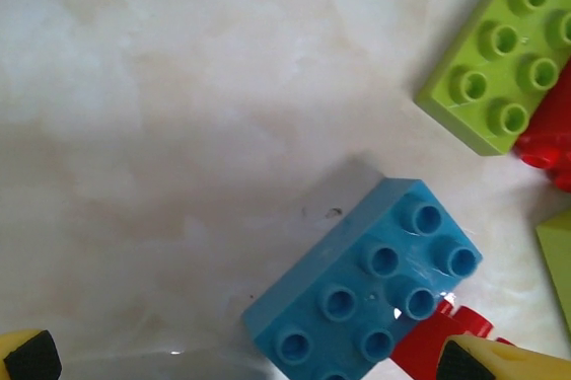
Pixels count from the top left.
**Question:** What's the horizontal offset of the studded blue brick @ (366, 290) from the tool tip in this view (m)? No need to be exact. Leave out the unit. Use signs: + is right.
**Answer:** 0.03

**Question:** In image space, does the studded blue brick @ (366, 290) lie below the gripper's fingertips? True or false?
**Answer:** False

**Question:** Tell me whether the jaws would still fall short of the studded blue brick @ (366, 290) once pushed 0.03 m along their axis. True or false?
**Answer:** False

